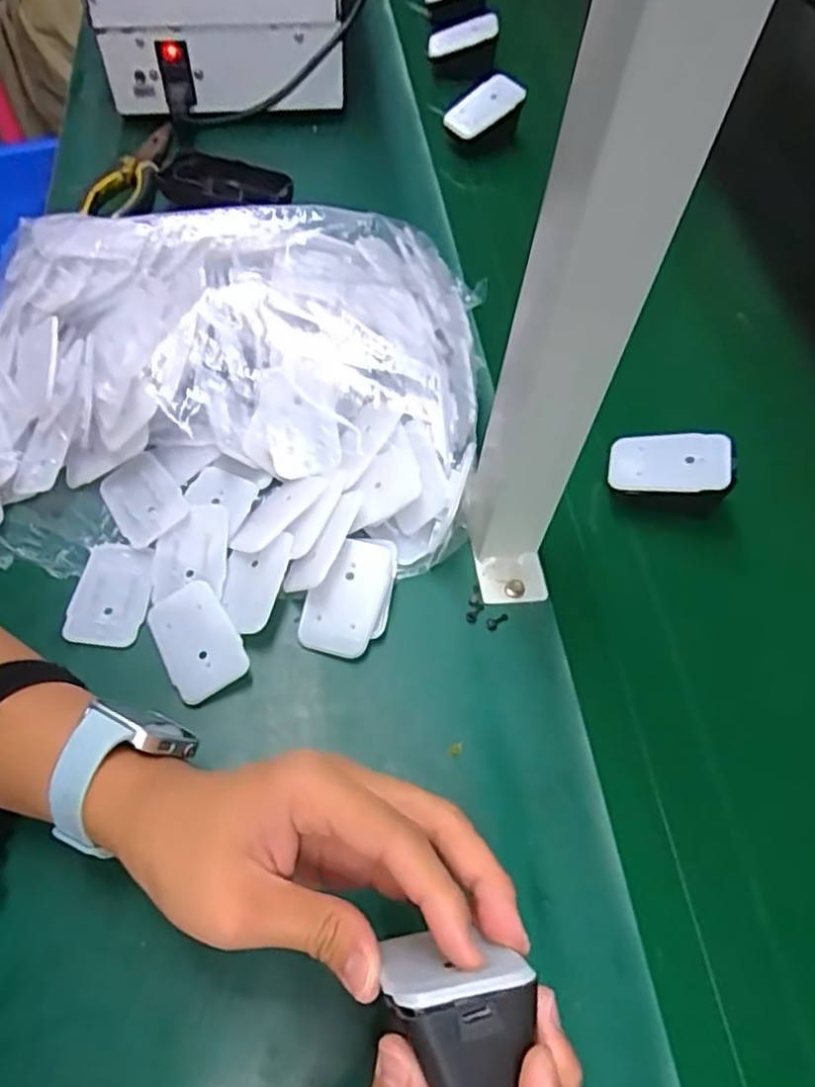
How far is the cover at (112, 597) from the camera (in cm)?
41.1
